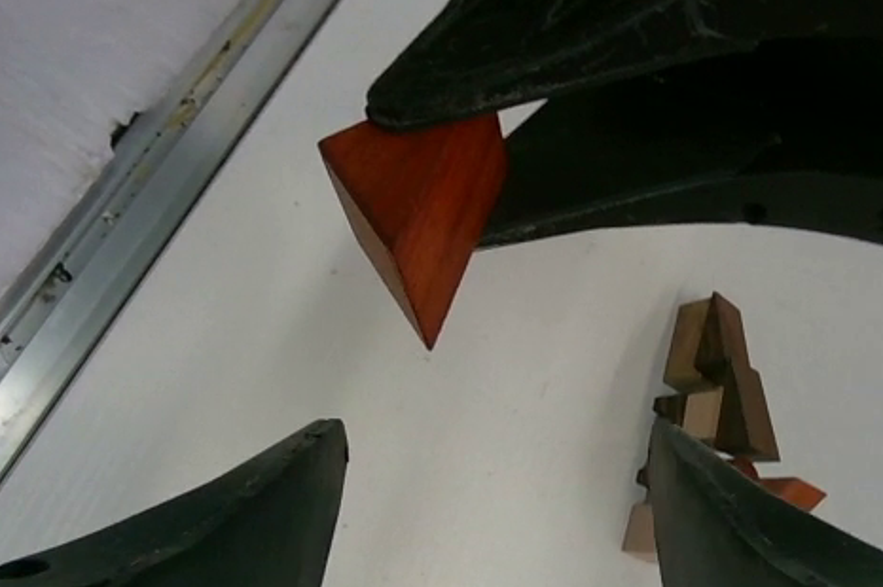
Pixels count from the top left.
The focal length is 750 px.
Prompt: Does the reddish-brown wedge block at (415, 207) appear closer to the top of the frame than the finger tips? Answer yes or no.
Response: yes

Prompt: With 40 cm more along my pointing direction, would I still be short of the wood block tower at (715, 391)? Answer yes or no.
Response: no

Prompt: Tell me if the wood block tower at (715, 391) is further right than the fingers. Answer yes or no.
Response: yes

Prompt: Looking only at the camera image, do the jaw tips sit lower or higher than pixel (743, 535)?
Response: higher

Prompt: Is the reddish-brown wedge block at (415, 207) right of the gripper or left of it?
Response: left

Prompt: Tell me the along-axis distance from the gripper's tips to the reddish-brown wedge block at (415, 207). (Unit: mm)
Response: 32 mm

